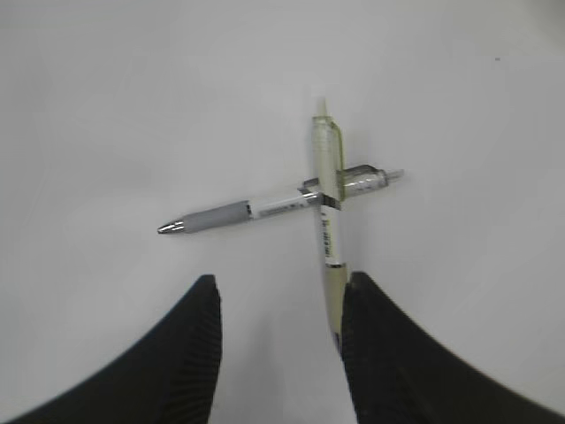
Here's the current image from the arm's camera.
3D dist pixel column 322, row 294 to pixel column 263, row 219: 57 mm
point-to-point distance pixel column 541, row 149–pixel column 15, row 67: 330 mm
distance pixel column 63, row 279 to pixel column 287, row 290: 134 mm
pixel column 287, row 290 camera distance: 264 mm
distance from camera to pixel column 63, row 279: 262 mm
depth to pixel column 451, row 327: 265 mm
